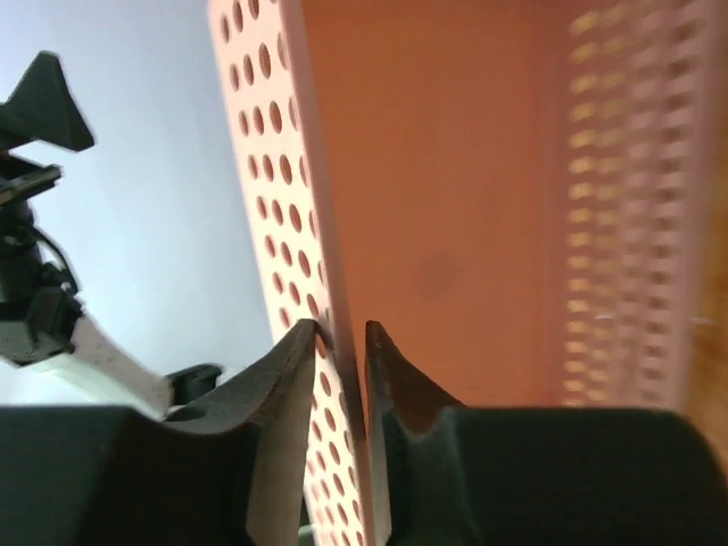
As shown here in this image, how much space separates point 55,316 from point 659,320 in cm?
50.3

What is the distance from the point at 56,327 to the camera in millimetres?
432

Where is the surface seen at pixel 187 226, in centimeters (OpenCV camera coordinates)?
(-31.6, -7.9, 80.3)

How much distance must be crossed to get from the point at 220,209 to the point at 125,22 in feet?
1.070

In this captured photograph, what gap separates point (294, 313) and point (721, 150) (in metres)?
0.206

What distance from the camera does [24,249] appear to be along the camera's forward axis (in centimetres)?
38.0

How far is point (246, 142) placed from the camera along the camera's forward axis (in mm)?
159

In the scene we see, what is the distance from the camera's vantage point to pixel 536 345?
0.295 metres

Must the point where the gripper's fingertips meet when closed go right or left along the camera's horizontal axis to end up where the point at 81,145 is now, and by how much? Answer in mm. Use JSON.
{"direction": "left", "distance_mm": 230}

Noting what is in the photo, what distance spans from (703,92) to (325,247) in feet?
0.647

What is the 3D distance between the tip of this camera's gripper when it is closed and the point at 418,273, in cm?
10.0

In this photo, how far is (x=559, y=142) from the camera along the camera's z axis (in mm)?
261

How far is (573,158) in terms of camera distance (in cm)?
25.8

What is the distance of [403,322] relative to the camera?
0.793 ft

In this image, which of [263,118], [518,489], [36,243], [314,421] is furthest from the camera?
[36,243]

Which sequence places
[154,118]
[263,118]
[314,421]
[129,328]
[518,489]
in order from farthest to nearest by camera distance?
[129,328], [154,118], [314,421], [263,118], [518,489]

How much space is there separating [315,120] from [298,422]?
76mm

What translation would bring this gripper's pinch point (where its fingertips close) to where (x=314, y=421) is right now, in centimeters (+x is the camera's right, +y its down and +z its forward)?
(-1.1, 3.8, 2.0)

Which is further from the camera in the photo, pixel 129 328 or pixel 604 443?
pixel 129 328

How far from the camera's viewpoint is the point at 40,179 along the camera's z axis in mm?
352

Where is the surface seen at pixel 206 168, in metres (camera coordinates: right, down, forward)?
(-0.275, -0.180, 0.786)

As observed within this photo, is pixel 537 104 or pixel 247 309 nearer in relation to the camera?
pixel 537 104

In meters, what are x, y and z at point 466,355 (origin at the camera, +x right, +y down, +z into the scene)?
(0.064, 0.052, 0.268)

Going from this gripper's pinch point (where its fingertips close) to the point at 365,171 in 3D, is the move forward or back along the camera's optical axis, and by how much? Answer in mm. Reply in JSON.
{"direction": "forward", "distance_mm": 66}

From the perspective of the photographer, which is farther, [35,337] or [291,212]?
[35,337]

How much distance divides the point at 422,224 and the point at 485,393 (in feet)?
0.392

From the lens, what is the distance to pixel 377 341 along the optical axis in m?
0.117
